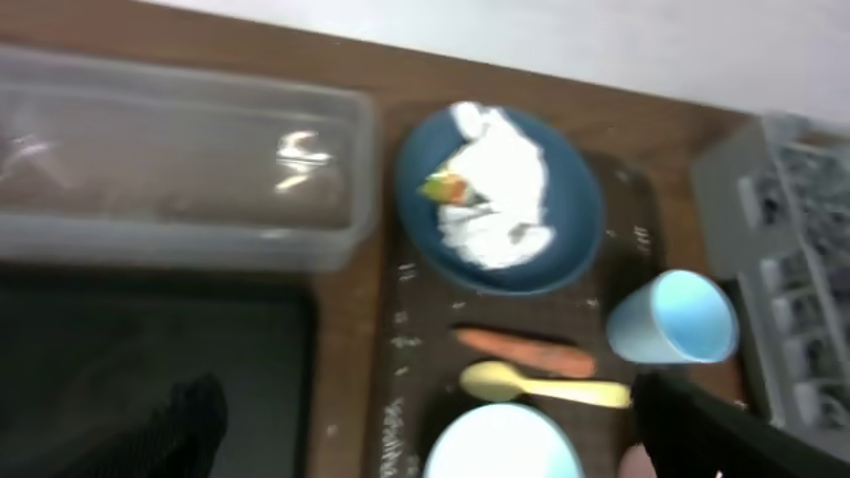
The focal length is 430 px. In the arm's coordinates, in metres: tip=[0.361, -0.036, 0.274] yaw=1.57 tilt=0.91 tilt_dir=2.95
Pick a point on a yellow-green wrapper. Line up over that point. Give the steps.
Yellow-green wrapper: pixel (445, 187)
Spot straight below the gripper: (342, 424)
Gap right in the picture: about 0.078 m
Gap up in the picture: about 0.210 m
Picture right, in the arm's axes = (cos(yaw), sin(yaw)) = (cos(1.57), sin(1.57)) = (0.001, 1.000)
Picture up, in the arm's axes = (-sin(yaw), cos(yaw)) = (-1.000, 0.001)
Move = gap right * picture right + gap up * picture up = 0.078 * (0.001, 1.000) + 0.210 * (-1.000, 0.001) = (-0.210, 0.078) m
Goal = tip + move = (0.361, -0.036) + (-0.210, 0.078) = (0.151, 0.042) m
Length of the move = sqrt((-0.210)^2 + 0.078^2) = 0.224 m
Lined up before moving (within 0.02 m)? 0.224 >= 0.02, so no
